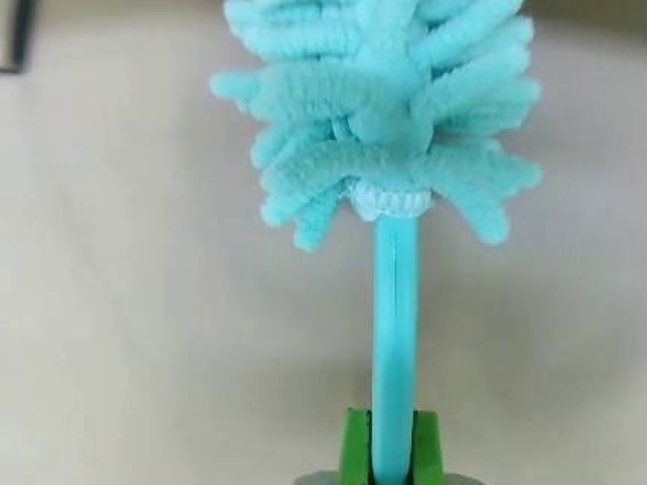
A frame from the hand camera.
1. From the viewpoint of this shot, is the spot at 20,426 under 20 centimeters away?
no
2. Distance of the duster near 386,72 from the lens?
10.8 centimeters
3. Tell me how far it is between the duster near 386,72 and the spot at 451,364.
13.2 centimeters
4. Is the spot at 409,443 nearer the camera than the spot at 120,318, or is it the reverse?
the spot at 409,443
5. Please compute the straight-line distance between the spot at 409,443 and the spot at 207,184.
13.4 centimeters
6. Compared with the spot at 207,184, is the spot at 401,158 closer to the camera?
yes
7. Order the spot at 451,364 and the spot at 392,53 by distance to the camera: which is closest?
the spot at 392,53
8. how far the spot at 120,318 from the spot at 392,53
17.4 centimeters
